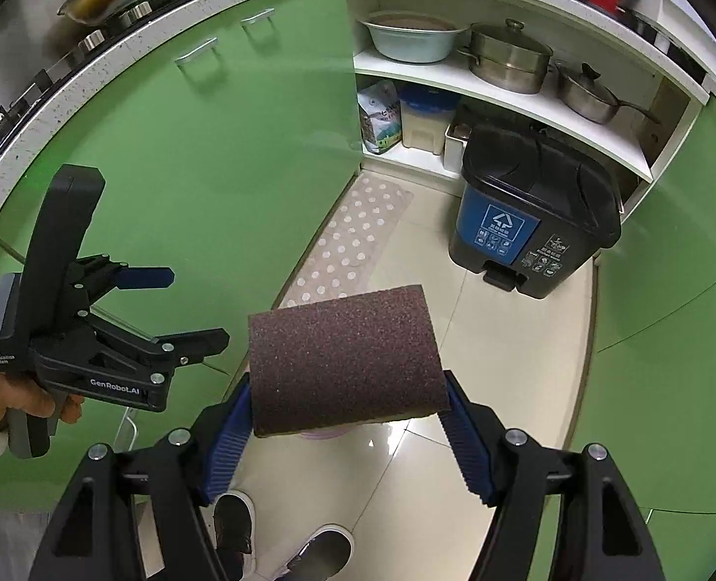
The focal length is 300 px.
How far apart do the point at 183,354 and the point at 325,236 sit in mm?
845

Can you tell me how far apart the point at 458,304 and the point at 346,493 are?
602mm

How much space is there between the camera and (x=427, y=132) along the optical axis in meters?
0.89

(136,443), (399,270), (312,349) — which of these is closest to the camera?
(312,349)

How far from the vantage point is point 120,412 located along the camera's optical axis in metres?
0.37

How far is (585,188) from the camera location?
0.53m

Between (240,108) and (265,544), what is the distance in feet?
3.28

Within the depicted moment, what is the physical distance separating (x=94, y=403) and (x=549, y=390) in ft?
3.40

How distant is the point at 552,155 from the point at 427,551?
1044mm

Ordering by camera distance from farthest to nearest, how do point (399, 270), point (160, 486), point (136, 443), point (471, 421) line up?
point (399, 270) → point (136, 443) → point (471, 421) → point (160, 486)

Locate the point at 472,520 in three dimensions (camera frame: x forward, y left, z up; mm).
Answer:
(574, -305, -588)

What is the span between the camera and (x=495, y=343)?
0.78 meters

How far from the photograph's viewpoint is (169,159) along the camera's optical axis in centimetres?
33.3

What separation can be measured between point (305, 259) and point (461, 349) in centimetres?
53.5

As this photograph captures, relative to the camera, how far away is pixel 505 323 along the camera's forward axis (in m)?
0.80

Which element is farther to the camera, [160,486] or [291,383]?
[291,383]

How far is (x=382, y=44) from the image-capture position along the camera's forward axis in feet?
2.15

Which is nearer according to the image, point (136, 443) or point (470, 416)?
point (470, 416)

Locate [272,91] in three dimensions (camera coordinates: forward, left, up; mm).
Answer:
(463, 155, 375)

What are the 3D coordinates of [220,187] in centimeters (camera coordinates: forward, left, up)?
(45.9, 23.3, 17.9)

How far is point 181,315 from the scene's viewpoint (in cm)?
47.7

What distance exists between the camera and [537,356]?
74.8cm
